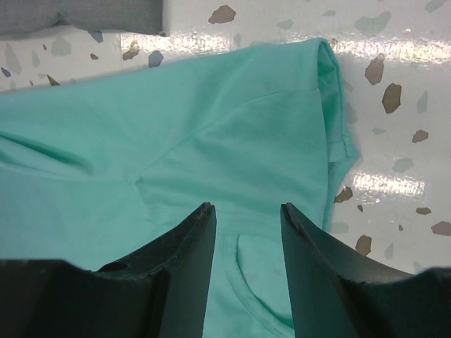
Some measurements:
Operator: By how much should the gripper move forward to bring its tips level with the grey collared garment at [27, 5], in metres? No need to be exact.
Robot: 0.17 m
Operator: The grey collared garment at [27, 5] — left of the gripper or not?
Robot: yes
